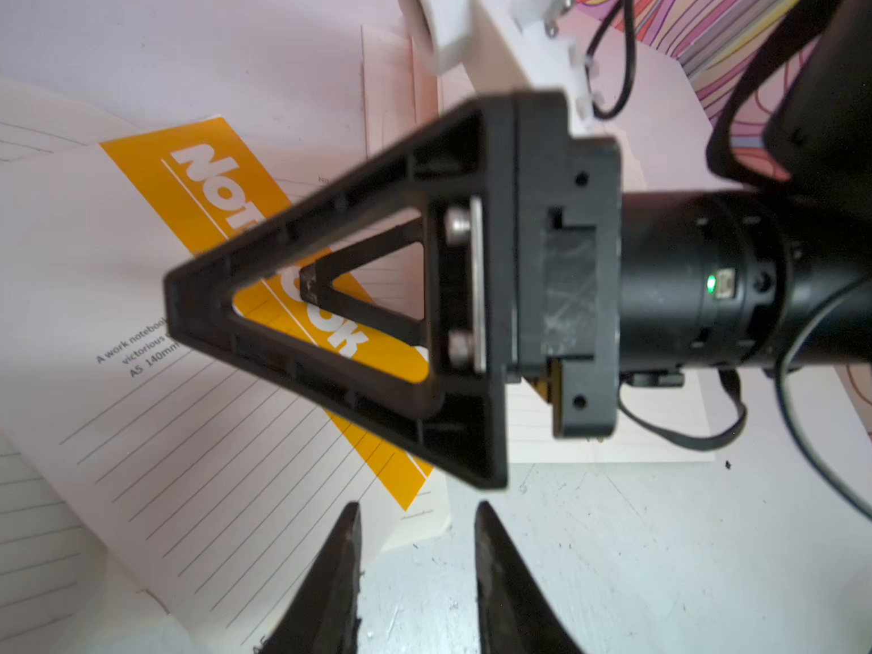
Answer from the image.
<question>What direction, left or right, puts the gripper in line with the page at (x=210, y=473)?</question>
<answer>left</answer>
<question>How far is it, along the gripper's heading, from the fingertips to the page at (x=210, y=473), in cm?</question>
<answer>4.8 centimeters</answer>
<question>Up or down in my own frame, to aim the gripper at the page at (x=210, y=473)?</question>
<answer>down</answer>
